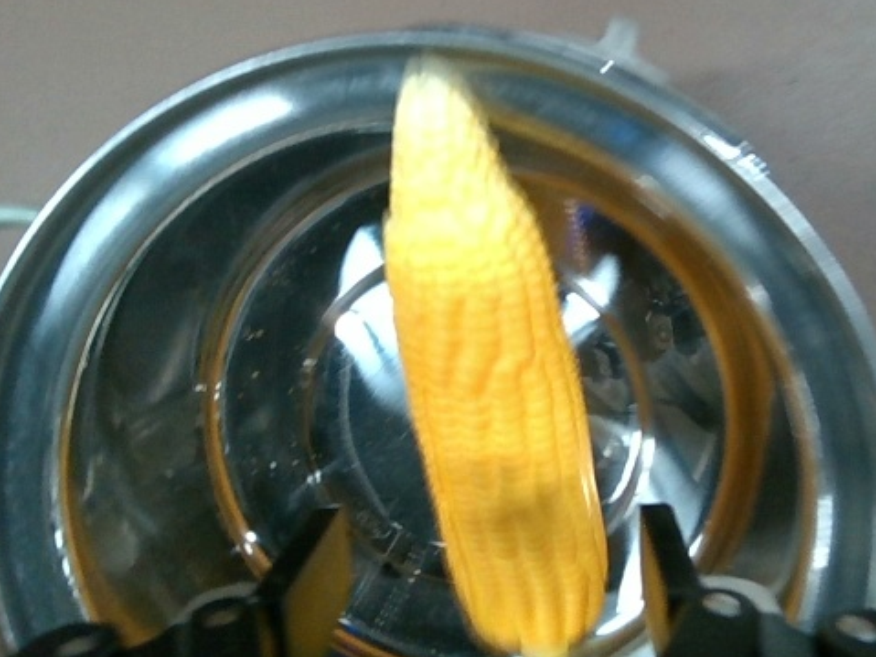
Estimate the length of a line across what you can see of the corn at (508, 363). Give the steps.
True span ≈ 4.4 cm
Edge pixels: (407, 386), (572, 350)
Span in the image = √((572 − 407)² + (386 − 350)²) = 169 px
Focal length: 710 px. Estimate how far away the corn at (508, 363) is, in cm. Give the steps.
Distance = focal length × true span / span in the image = 710 × 4.4 / 169 = 18.5 cm
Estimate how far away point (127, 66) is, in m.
0.31
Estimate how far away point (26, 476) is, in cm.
18.1
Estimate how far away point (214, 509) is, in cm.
24.1
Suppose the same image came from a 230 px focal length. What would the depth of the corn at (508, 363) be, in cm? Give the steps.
Distance = focal length × true span / span in the image = 230 × 4.4 / 169 = 6.0 cm
